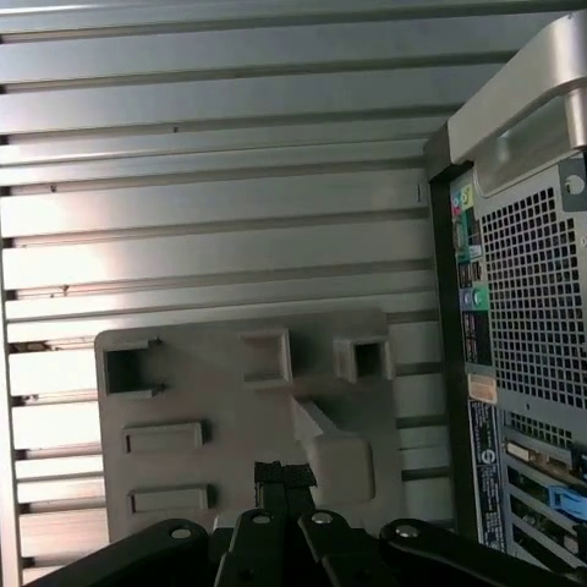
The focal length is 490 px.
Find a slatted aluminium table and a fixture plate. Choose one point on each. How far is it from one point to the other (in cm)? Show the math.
Slatted aluminium table: at (207, 184), depth ~ 37.0 cm
Fixture plate: at (231, 405), depth ~ 35.6 cm
Difference across the image ~ 16.7 cm
Depth difference = 37.0 - 35.6 = 1.4 cm
Total distance = sqrt(difference across the image**2 + depth difference**2) = sqrt(16.7**2 + 1.4**2) = 16.8 cm
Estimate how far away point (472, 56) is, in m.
0.38
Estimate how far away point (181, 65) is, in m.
0.37
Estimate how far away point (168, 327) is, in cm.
35.9
